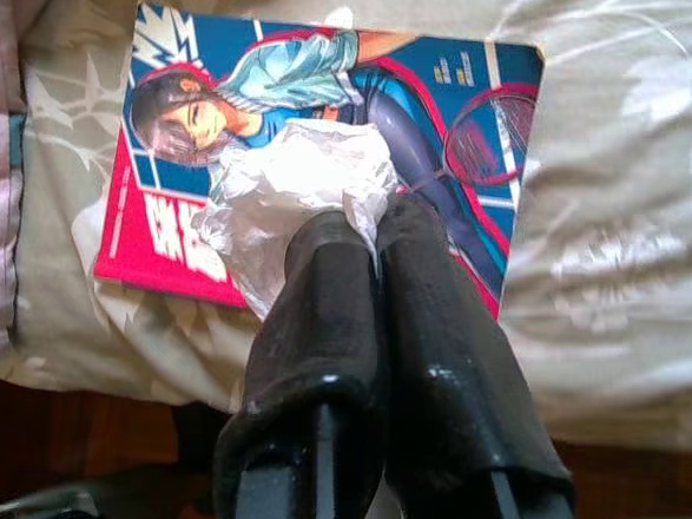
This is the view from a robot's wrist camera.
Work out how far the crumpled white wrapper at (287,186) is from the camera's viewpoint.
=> Approx. 9.6 cm
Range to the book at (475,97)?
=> Approx. 24.3 cm
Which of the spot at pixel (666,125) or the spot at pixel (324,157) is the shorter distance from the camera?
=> The spot at pixel (324,157)
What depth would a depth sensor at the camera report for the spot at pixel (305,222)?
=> Approx. 9.3 cm
